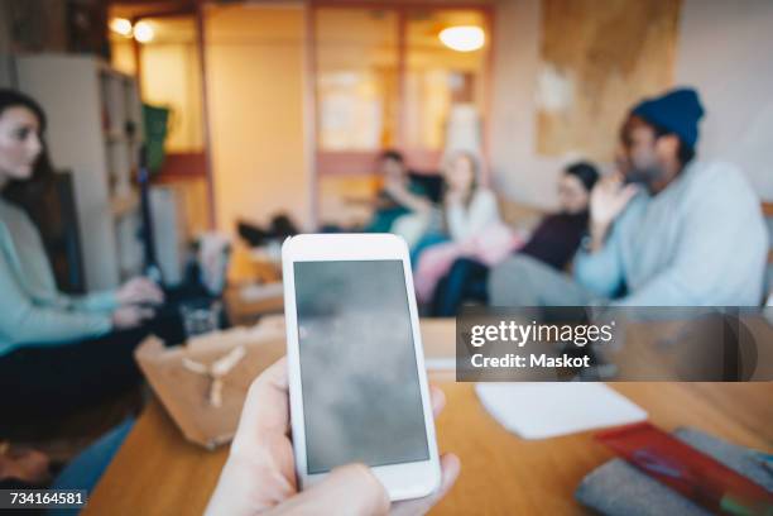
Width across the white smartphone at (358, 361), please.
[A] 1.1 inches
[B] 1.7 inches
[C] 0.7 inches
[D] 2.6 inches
[D] 2.6 inches
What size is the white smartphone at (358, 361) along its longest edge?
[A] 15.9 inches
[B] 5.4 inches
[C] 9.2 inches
[B] 5.4 inches
